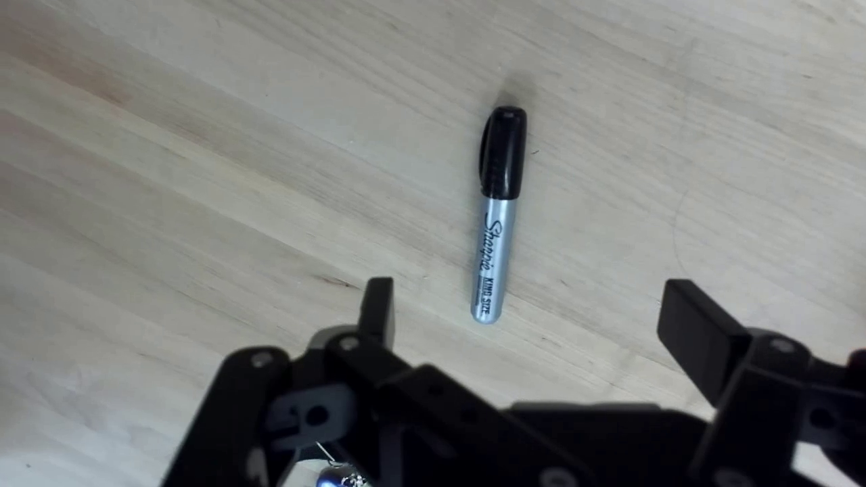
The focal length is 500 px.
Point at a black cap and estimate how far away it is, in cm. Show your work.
Position in the image: (503, 141)
Endpoints: (497, 199), (507, 106)
Apparent size = sqrt((507 - 497)^2 + (199 - 106)^2) = 94 px
True size: about 5.2 cm
Distance from the camera = focal length * true size / apparent size = 500 * 5.2 / 94 = 27.7 cm
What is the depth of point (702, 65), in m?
0.258
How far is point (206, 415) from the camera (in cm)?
9.0
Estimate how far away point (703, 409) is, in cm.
34.7
